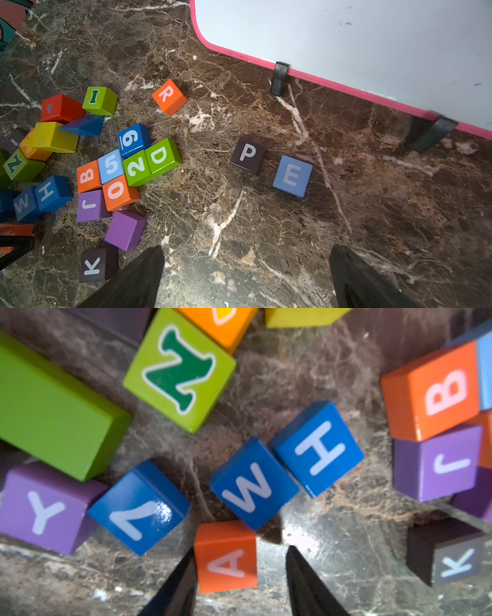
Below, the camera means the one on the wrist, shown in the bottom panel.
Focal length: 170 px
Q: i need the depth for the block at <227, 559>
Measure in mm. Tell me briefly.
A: The estimated depth of the block at <227, 559> from the camera is 84 mm.
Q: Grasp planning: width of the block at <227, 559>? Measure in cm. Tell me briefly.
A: The true width of the block at <227, 559> is 3.0 cm.
